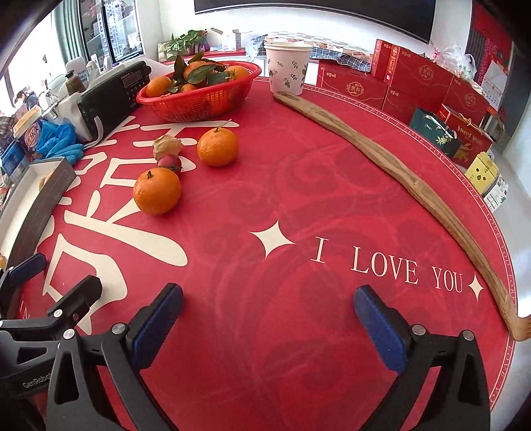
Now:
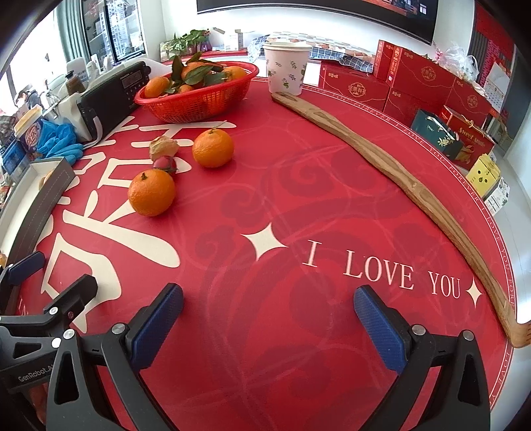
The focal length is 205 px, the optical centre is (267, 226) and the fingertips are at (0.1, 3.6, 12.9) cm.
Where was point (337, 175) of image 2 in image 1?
[341, 173]
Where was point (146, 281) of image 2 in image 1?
[153, 281]
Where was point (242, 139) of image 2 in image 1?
[246, 137]
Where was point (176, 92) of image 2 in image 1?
[178, 91]
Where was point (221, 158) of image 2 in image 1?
[227, 156]
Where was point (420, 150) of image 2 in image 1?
[420, 148]
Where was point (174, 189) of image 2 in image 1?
[180, 187]
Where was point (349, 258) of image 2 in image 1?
[356, 254]
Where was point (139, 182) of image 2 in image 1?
[145, 181]
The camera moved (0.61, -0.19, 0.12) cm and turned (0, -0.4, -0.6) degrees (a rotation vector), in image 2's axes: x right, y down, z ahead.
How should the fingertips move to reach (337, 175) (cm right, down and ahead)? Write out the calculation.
Match in image 1: (341, 173)
Lens distortion: small
Corrected for the turn = (341, 173) rotated by (0, 0.4, 0.6) degrees = (343, 174)
Parallax in x = 343 - 337 = 6 px, too small to triangulate
Depth by eye ≈ 16.8 cm
Right of the camera ≈ 6.1 cm
Down from the camera ≈ -4.5 cm
Offset = (right, down, depth) - fingertips = (6.1, -4.5, 16.8) - (0.1, 3.6, 12.9) = (6.0, -8.1, 3.9) cm
Would the fingertips close on that exact spot? no
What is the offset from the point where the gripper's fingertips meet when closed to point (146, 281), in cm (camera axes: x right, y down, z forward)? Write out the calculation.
Match in image 1: (153, 281)
Lens distortion: too large to triangulate
Depth by eye ≈ 11.6 cm
Right of the camera ≈ -8.0 cm
Down from the camera ≈ 3.7 cm
Offset = (right, down, depth) - fingertips = (-8.0, 3.7, 11.6) - (0.1, 3.6, 12.9) = (-8.1, 0.1, -1.3) cm
Would the fingertips close on that exact spot? no
